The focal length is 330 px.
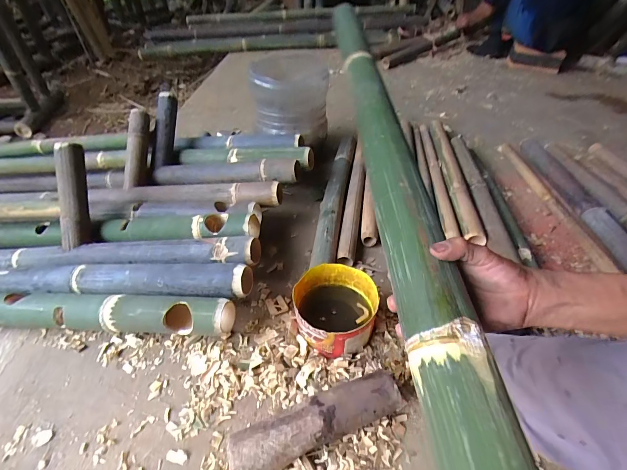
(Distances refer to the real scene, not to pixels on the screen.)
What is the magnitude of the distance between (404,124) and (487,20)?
0.705 m

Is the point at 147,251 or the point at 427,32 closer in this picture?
the point at 147,251

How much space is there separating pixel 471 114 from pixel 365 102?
35.35 inches

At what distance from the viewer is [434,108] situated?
4.076 ft

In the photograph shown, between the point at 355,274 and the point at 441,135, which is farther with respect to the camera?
the point at 441,135

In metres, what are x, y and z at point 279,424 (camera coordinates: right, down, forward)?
(-0.048, 0.269, 0.464)

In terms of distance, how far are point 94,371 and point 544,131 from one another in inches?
54.68

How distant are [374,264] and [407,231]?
0.426 metres

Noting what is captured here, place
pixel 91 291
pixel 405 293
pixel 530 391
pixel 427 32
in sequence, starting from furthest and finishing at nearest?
pixel 427 32 > pixel 91 291 > pixel 530 391 > pixel 405 293

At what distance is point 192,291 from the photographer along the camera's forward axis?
593 mm

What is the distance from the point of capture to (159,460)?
486 mm

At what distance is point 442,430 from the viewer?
22.8 centimetres

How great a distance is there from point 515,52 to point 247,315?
157.7 centimetres

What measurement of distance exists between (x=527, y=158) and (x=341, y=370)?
84.9 centimetres

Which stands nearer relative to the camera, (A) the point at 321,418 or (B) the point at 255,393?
(A) the point at 321,418

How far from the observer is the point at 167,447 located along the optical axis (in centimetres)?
49.7

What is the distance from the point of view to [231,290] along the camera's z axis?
584mm

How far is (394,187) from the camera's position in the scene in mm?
376

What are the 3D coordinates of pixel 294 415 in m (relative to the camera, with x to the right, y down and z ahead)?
(-0.028, 0.262, 0.474)

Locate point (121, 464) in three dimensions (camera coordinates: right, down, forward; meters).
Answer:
(-0.282, 0.337, 0.482)

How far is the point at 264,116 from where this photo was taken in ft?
3.177

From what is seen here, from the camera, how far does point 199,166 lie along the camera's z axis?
89.4 centimetres

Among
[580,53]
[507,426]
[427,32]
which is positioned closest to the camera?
[507,426]
